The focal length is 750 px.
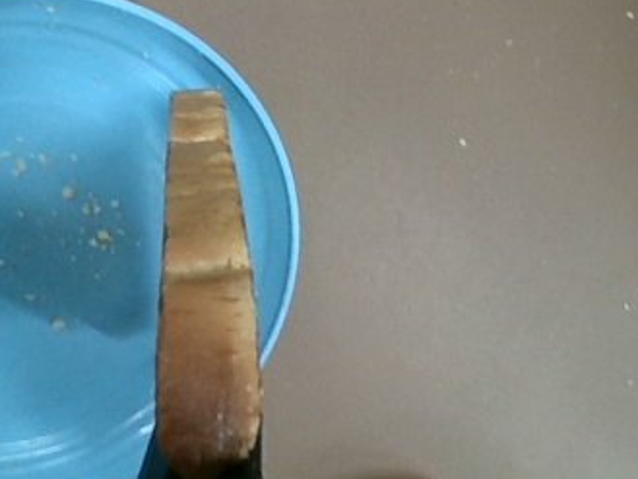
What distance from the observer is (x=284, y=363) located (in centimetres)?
34.8

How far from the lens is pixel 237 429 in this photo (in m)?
0.131

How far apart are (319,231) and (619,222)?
0.191 meters

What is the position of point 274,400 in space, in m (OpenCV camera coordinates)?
(-0.021, 0.074, 0.354)

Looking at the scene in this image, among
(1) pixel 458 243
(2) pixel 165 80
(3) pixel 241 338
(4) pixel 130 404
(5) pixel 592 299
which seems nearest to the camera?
(3) pixel 241 338

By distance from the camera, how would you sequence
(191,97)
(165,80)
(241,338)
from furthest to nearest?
(165,80) → (191,97) → (241,338)

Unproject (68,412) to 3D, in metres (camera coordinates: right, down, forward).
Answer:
(-0.097, 0.066, 0.289)

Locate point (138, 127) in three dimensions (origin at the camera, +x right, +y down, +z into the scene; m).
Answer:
(-0.064, -0.040, 0.259)

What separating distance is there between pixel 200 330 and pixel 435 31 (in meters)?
0.222

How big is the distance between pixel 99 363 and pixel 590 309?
0.283m

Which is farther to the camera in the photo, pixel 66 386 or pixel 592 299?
pixel 592 299

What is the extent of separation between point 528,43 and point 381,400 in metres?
0.187

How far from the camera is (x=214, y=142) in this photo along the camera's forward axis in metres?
0.180

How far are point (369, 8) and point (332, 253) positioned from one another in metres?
0.107

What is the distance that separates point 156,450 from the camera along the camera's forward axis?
0.138 metres

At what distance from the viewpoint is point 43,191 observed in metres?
0.253

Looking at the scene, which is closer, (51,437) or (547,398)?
(51,437)

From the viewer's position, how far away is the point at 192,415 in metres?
0.130

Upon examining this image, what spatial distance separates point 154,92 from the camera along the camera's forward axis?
253mm

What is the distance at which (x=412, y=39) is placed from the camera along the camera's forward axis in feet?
1.025

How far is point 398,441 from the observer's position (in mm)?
408

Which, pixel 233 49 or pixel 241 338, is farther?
pixel 233 49

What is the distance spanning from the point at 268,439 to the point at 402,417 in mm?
77
